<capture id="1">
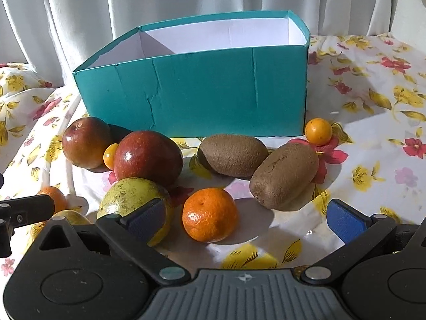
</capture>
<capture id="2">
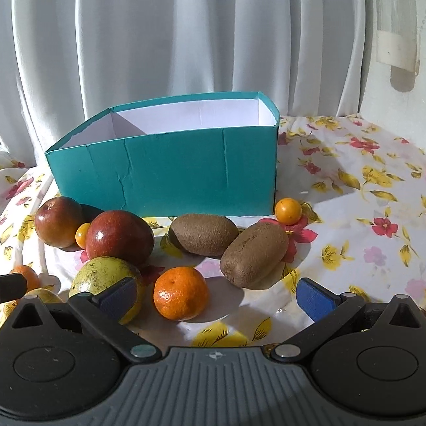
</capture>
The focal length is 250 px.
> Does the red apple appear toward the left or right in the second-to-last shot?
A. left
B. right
A
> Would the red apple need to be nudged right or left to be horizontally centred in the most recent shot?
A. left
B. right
B
